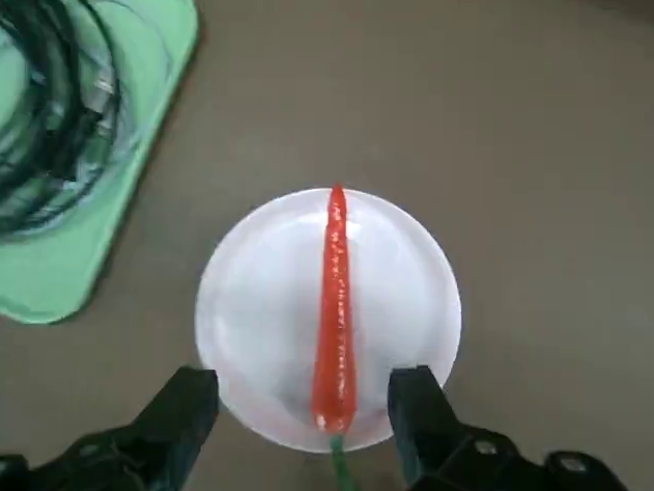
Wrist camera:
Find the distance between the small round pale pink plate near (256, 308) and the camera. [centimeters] 28.8 centimetres
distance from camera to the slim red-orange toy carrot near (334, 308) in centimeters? 27.2 centimetres
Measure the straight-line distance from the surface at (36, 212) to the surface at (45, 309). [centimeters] 7.1 centimetres
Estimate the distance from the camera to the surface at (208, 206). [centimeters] 29.5 centimetres
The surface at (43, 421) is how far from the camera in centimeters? 29.1 centimetres
